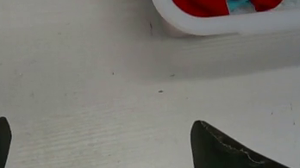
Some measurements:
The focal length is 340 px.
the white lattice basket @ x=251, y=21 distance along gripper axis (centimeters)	12
